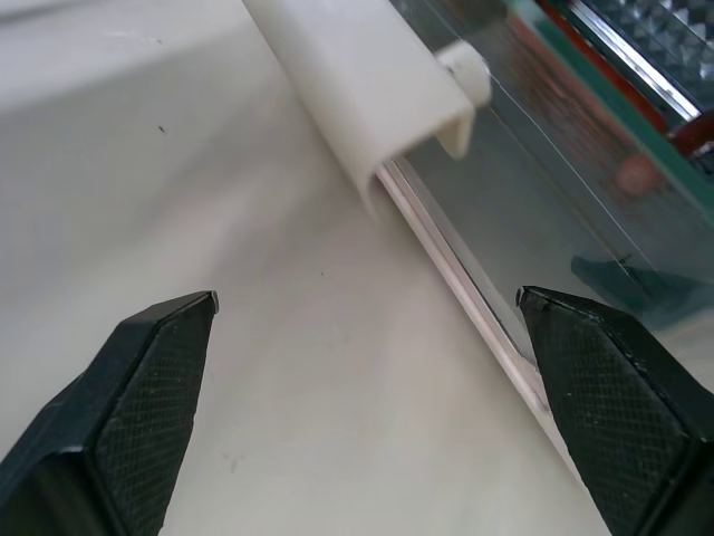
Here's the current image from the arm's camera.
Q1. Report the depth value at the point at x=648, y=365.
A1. 6.3 centimetres

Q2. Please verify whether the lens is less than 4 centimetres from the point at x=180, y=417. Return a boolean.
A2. false

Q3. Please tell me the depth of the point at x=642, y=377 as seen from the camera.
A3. 6.2 centimetres

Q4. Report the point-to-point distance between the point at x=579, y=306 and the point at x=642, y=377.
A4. 2.0 centimetres

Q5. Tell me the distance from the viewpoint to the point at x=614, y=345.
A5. 6.8 centimetres

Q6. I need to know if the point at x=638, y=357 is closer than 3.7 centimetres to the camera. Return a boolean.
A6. false

